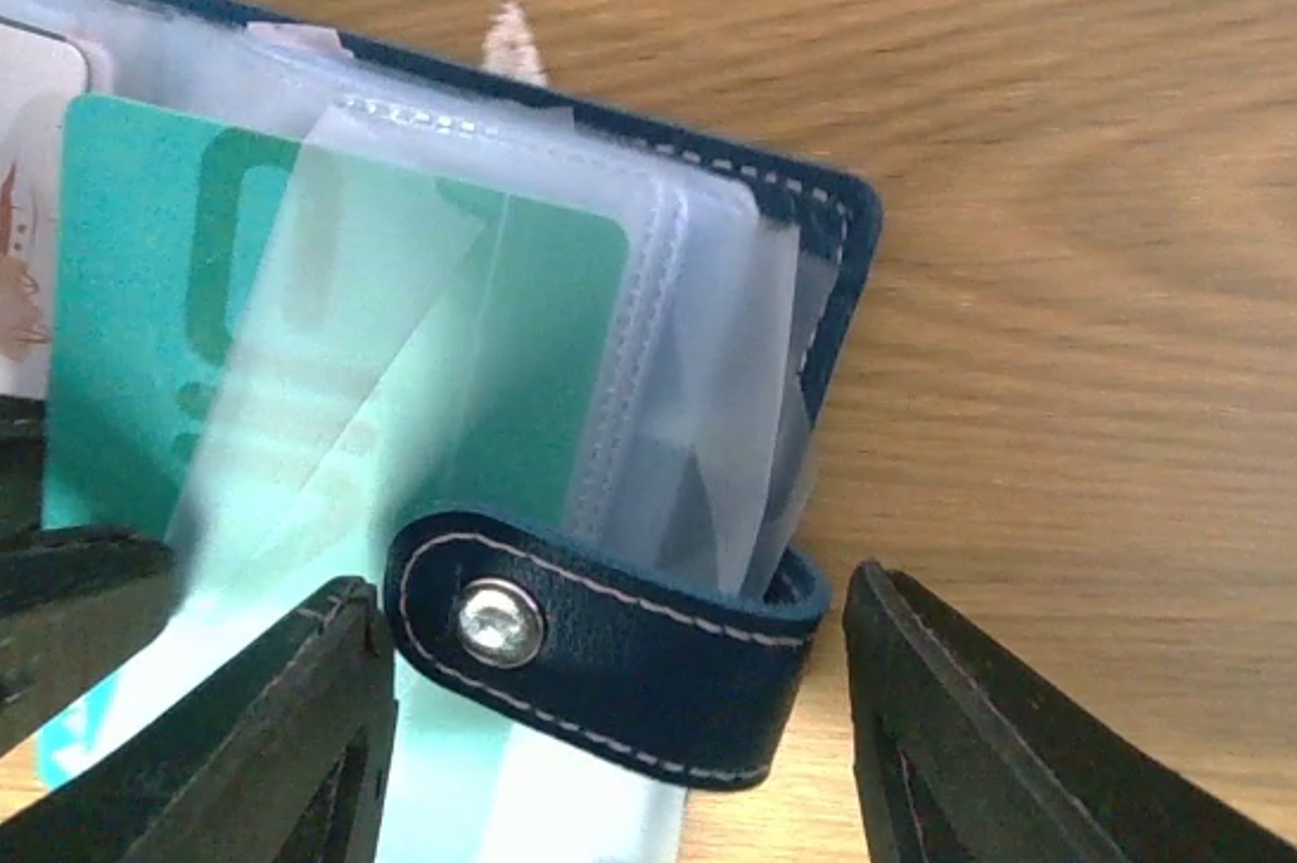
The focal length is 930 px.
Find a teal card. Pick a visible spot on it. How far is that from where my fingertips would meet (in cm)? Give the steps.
Where the fingertips would meet: at (620, 628), depth ≈ 9.6 cm
Teal card: at (314, 342), depth ≈ 9.2 cm
Ahead = object depth - fingertip depth = 9.2 - 9.6 = -0.4 cm
Right of the fingertips ≈ -3.0 cm
Down from the fingertips ≈ -3.0 cm
Total distance = √(ahead² + right² + down²) = √((-0.4)² + (-3.0)² + (-3.0)²) = 4.3 cm
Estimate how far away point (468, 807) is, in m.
0.110
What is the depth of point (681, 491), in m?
0.094
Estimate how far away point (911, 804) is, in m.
0.083
